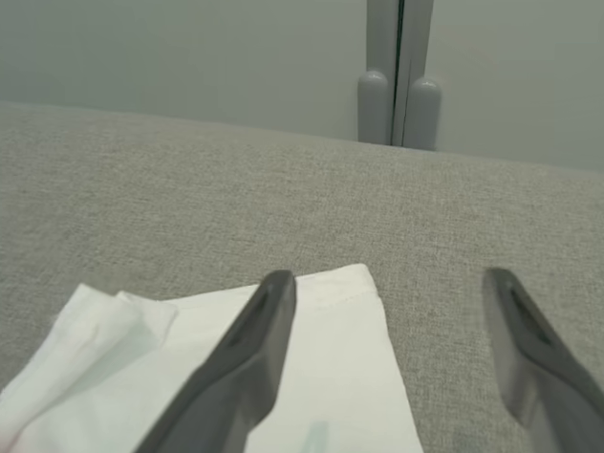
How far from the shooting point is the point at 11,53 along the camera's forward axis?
0.739m

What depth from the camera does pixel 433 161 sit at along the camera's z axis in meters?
0.273

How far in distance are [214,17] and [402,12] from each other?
232 millimetres

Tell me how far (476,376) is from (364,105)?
1.671 feet

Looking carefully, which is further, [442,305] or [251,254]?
[251,254]

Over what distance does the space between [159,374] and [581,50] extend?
54.2cm

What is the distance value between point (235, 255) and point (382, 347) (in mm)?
80

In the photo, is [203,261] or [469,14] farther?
[469,14]

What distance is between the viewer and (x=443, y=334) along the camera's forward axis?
0.593ft

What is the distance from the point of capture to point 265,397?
0.282ft

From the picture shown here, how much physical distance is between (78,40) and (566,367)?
0.758m

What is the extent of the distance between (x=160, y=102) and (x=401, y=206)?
22.44 inches

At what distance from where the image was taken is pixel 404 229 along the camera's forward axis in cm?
22.7

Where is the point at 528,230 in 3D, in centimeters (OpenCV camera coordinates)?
(11.4, 0.2, 22.4)

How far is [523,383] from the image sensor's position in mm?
77

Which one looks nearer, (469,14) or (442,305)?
(442,305)

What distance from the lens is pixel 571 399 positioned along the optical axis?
2.69 inches

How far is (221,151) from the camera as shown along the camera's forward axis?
0.290 metres

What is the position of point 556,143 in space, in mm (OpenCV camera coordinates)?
(330, -108, 577)

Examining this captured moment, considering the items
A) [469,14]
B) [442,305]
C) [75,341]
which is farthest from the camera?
[469,14]

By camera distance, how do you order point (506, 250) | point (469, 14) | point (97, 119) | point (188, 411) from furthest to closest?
1. point (469, 14)
2. point (97, 119)
3. point (506, 250)
4. point (188, 411)

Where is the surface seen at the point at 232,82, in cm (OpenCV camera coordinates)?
(-9.1, -19.4, 66.7)

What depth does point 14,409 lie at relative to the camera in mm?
147
